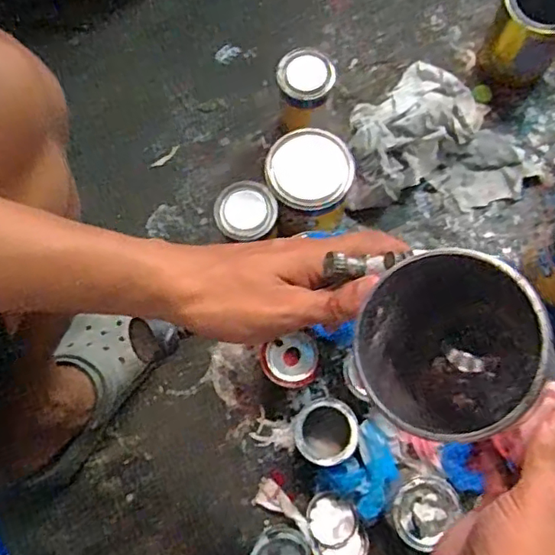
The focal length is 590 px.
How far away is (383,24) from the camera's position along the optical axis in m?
0.92

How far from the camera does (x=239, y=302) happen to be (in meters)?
0.33

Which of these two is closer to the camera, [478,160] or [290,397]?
[290,397]

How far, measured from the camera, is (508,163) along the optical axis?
83.6 centimetres

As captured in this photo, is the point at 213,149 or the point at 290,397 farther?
the point at 213,149

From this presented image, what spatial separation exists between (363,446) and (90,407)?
0.32 metres

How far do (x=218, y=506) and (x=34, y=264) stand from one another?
0.51m

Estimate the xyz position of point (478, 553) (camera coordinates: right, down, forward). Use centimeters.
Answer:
(10.7, 14.7, 31.6)

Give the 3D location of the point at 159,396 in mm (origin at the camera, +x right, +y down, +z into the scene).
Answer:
(-153, 154, 766)

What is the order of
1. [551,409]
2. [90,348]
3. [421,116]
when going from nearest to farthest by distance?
[551,409] → [90,348] → [421,116]

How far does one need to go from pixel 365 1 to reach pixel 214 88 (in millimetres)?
288

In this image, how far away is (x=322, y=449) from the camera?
0.72 m

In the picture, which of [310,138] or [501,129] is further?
[501,129]

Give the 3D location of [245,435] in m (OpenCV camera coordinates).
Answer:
(-0.041, 0.201, 0.750)

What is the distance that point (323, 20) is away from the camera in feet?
3.01

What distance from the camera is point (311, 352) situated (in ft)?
2.43

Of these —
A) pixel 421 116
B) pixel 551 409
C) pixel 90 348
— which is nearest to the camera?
pixel 551 409

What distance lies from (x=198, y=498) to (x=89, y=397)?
19.2cm

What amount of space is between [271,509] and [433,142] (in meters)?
0.53

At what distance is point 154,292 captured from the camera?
33.1 centimetres

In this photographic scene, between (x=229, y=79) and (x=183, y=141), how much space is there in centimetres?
12.0

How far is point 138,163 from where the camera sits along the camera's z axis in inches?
33.53

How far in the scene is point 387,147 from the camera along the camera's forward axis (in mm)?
804
